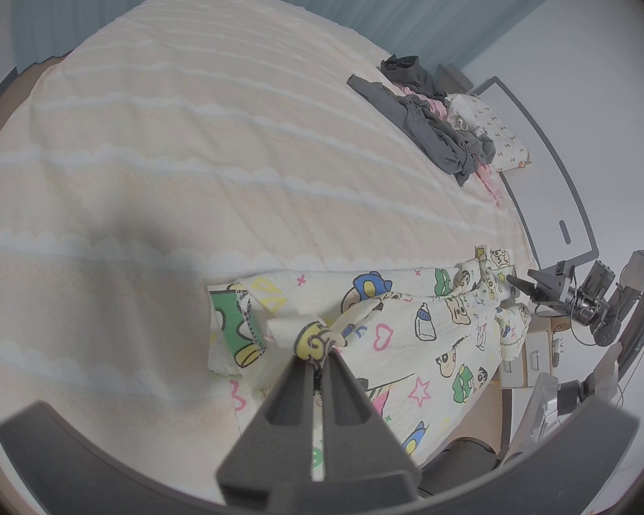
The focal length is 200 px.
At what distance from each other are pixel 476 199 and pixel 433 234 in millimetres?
341

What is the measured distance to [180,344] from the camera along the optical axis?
9.6cm

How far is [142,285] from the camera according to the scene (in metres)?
0.093

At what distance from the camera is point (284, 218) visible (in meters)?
0.157

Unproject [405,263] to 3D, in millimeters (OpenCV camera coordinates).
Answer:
(92, 7, 213)

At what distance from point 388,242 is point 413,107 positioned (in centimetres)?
46.1

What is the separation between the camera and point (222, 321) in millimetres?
110

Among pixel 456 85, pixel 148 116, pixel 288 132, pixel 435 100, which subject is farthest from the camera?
pixel 456 85

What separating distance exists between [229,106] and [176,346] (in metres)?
0.218

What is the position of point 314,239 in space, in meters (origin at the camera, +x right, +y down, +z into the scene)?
(-0.006, -0.015, 0.165)

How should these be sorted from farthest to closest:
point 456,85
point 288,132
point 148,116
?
1. point 456,85
2. point 288,132
3. point 148,116

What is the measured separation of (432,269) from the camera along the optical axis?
0.212 meters

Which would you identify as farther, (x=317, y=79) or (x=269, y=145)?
(x=317, y=79)

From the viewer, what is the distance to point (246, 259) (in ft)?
0.436

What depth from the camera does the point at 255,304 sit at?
12.0 centimetres

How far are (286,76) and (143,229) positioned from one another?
0.283m

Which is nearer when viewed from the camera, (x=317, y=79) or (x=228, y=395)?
(x=228, y=395)

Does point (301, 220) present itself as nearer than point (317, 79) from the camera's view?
Yes

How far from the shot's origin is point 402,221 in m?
0.235

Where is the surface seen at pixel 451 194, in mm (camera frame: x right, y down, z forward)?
(270, -127, 362)

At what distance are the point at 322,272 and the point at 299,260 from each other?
1.9 centimetres

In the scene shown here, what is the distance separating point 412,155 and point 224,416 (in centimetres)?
42.1

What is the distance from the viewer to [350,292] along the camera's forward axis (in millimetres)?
154
